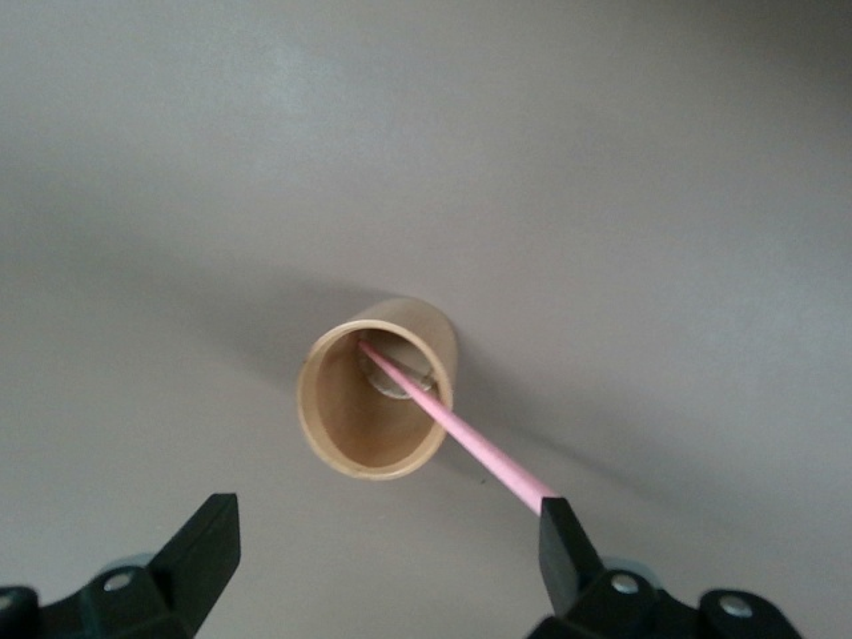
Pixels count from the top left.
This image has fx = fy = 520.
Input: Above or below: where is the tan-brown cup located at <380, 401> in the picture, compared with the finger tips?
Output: The tan-brown cup located at <380, 401> appears above the finger tips in the picture.
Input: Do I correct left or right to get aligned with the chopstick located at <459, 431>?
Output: Pretty sure it's right.
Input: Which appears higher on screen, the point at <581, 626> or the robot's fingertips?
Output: In the shot, the robot's fingertips appear higher than the point at <581, 626>.
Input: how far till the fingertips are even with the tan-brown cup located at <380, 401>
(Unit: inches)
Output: About 8 in.
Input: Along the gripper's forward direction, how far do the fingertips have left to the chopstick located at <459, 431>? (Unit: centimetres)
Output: 7 cm ahead.
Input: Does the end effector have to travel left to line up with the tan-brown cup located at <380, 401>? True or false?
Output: True
